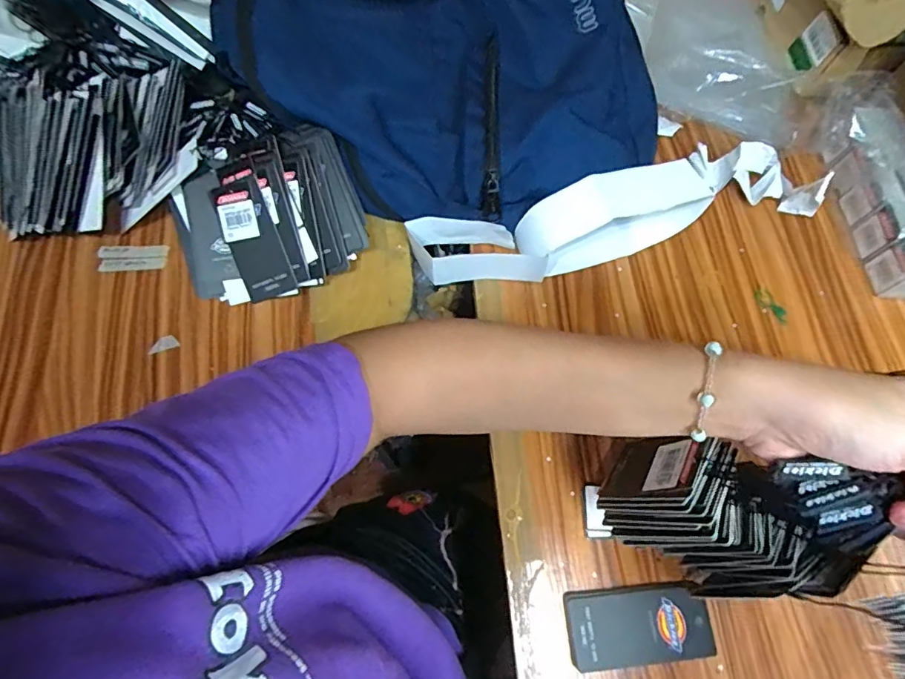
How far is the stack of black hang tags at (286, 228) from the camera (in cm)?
46.4
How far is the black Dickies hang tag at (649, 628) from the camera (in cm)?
38.8
